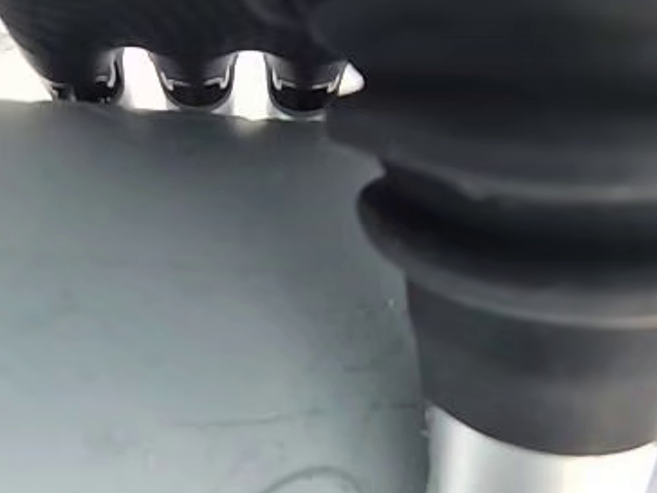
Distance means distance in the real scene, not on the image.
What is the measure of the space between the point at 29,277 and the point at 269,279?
0.129ft

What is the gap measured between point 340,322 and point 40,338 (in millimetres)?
48

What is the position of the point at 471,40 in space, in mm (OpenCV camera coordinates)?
(13, -19, 53)

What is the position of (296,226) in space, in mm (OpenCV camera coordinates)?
(-5, -3, 91)

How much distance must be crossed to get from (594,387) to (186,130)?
76 millimetres

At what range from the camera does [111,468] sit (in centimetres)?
8.0

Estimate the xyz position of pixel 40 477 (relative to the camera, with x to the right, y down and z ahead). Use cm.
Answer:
(-4.4, 3.5, 8.0)

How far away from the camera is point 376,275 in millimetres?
88

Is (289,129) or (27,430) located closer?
(27,430)

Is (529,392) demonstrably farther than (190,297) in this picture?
No

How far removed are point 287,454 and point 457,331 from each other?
36mm

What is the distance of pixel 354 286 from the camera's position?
88 mm

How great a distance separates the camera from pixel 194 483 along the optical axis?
81 mm

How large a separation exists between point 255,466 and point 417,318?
36mm

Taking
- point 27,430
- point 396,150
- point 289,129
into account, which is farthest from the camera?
point 289,129

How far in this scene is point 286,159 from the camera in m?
0.10

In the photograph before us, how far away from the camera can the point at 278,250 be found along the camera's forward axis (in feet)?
0.29

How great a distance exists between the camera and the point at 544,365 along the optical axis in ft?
0.20

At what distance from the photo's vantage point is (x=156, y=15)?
8.0 centimetres

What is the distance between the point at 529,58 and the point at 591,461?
4.8cm

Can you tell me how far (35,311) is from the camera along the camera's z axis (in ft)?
0.28

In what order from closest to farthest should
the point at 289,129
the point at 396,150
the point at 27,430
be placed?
the point at 396,150
the point at 27,430
the point at 289,129

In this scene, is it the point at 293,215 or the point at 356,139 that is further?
the point at 293,215
